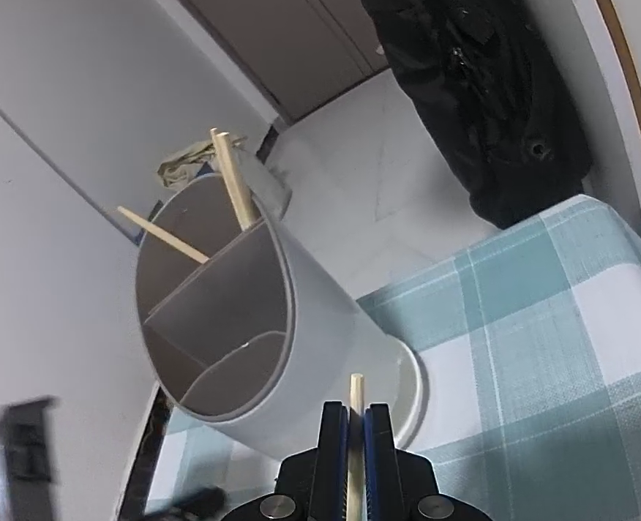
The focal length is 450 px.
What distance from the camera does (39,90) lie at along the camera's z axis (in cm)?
132.9

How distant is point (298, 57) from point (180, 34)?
2.240 ft

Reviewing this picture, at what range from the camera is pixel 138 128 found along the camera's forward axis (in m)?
1.706

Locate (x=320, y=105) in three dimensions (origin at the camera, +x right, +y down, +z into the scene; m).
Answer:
(-0.013, -0.922, 2.584)

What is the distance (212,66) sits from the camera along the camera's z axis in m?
2.370

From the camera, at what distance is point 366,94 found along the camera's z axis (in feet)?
7.220

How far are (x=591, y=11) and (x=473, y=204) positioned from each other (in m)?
0.318

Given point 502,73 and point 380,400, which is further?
point 502,73

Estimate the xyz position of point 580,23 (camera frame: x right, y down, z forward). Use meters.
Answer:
(0.149, -0.146, 0.209)

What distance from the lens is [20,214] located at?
113.8 cm

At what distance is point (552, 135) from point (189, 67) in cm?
221.7

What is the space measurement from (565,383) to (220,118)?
2.290 m

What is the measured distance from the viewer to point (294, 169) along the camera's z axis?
6.728ft

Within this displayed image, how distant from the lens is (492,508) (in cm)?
18.9

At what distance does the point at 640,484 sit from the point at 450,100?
13.88 inches

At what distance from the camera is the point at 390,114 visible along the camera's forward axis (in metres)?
1.818

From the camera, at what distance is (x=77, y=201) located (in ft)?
4.388

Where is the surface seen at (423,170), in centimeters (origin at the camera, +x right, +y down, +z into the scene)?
(30.8, -27.8, 133.1)

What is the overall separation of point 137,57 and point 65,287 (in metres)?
1.235

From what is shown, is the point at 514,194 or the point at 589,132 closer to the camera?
the point at 589,132

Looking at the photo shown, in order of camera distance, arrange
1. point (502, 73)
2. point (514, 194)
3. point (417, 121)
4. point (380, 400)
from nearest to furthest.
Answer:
point (380, 400) → point (502, 73) → point (514, 194) → point (417, 121)

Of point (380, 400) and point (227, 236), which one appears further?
point (227, 236)

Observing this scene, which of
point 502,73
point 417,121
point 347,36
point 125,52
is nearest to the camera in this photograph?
point 502,73
